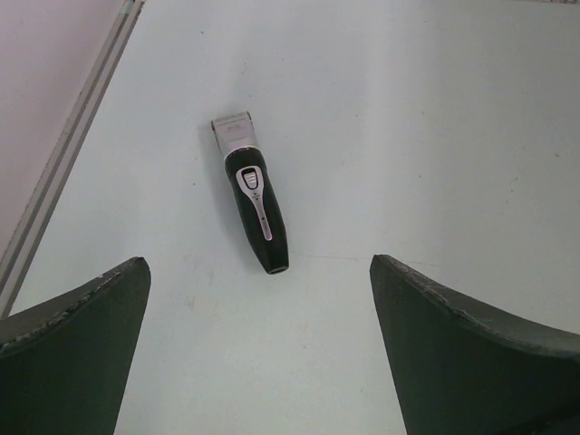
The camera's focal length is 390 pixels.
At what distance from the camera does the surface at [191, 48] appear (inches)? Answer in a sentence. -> Seen from the camera, the surface at [191, 48] lies at a depth of 19.6 inches.
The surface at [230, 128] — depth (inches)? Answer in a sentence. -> From where the picture was taken, the surface at [230, 128] is about 16.1 inches away.
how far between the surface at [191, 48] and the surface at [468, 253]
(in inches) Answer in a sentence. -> The direct distance between the surface at [191, 48] and the surface at [468, 253] works out to 16.1 inches.
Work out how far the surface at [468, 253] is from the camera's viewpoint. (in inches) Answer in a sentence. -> Looking through the camera, the surface at [468, 253] is about 15.1 inches away.
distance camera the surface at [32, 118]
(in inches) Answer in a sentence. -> In camera coordinates, the surface at [32, 118] has a depth of 17.2 inches.
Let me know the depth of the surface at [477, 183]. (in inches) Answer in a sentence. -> The distance from the camera to the surface at [477, 183] comes out to 16.4 inches.
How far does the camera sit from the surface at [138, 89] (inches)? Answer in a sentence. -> From where the picture was taken, the surface at [138, 89] is about 18.4 inches away.
